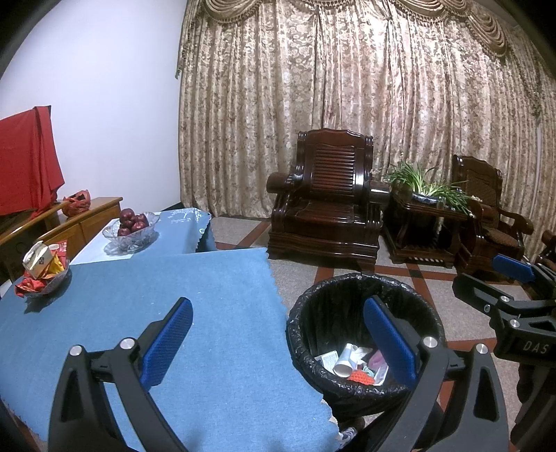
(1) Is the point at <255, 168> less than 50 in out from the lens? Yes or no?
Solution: No.
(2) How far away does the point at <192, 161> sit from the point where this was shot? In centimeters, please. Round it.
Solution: 239 cm.
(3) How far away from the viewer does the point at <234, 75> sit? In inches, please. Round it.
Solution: 73 in.
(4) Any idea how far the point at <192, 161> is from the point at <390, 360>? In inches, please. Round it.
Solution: 109 in.
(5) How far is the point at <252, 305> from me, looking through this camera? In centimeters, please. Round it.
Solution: 48 cm.
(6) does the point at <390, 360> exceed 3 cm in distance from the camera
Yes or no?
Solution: Yes.
